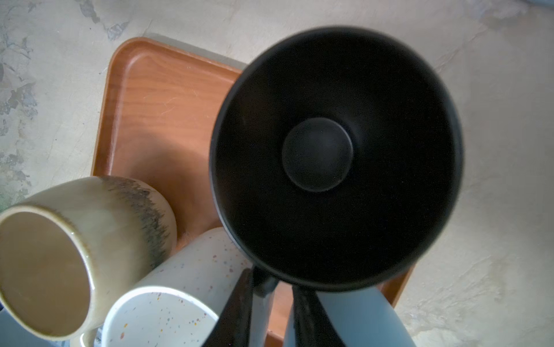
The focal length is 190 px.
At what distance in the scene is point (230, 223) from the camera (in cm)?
8.0

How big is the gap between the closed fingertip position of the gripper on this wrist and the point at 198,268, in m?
0.047

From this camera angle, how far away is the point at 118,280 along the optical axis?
12.5 cm

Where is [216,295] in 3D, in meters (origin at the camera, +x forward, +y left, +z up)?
(0.102, 0.030, -0.061)

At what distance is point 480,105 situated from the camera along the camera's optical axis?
0.483 ft

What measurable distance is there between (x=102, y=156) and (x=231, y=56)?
6.41 inches

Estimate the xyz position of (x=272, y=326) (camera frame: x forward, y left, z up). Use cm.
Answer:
(19.5, 0.1, -14.6)

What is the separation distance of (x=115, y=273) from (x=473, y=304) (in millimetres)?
275

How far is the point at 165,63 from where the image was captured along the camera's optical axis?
184 millimetres

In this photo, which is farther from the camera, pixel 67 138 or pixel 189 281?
pixel 67 138

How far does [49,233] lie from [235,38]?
0.205 metres

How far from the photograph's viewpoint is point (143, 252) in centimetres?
13.9

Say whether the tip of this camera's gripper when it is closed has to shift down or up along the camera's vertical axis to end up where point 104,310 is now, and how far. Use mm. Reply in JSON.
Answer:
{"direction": "down", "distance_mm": 32}

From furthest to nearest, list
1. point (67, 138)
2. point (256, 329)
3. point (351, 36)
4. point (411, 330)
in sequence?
point (67, 138)
point (411, 330)
point (256, 329)
point (351, 36)

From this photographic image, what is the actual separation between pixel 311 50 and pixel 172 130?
0.538 ft

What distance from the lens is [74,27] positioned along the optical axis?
0.201 metres

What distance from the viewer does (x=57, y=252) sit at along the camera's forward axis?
151mm

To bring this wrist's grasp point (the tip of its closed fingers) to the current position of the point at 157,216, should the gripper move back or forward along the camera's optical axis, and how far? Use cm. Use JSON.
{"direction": "forward", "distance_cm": 6.1}

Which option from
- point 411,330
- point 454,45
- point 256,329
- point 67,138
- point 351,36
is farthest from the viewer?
point 67,138

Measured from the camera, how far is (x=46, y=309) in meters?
0.136

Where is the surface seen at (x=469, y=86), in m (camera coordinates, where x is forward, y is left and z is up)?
(0.147, -0.148, 0.060)

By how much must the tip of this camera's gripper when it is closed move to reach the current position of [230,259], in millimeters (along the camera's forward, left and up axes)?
(35, 28, -4)

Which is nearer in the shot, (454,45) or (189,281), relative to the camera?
(189,281)

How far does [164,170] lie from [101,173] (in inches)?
2.84

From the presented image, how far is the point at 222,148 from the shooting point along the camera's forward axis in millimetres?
81

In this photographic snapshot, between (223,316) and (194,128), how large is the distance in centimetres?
15.8
